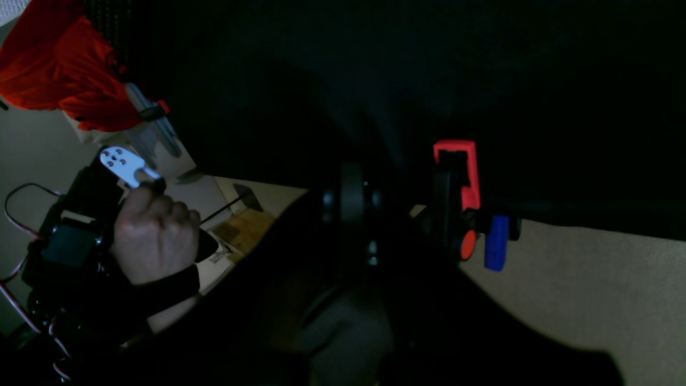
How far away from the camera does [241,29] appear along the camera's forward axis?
303 millimetres

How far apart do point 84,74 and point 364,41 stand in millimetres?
814

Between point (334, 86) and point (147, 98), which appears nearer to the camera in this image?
point (334, 86)

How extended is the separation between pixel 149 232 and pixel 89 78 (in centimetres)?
66.0

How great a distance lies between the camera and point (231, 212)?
234.1 cm

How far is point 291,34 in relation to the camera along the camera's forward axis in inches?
10.32

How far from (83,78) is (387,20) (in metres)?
0.859

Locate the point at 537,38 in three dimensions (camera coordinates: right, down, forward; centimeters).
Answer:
(9.5, -7.9, 14.4)

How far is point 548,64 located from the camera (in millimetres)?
147

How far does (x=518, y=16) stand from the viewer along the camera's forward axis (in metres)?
0.145

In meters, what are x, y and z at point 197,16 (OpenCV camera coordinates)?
(-0.178, -0.212, 0.340)

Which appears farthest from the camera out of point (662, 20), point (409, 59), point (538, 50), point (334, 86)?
point (334, 86)

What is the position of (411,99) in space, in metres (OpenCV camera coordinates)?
(0.047, -0.071, 0.215)

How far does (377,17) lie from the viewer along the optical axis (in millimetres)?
199

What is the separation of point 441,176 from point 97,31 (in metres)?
0.841

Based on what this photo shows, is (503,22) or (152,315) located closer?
(503,22)

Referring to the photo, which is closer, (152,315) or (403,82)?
(403,82)

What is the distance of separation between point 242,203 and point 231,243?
0.541 metres

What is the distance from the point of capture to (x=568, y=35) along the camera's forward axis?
13.5 centimetres

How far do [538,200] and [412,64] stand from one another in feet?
0.404

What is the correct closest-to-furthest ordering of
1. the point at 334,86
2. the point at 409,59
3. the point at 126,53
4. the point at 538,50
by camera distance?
the point at 538,50 < the point at 409,59 < the point at 334,86 < the point at 126,53

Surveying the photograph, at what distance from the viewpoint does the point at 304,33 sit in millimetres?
252

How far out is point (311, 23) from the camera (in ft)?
0.788
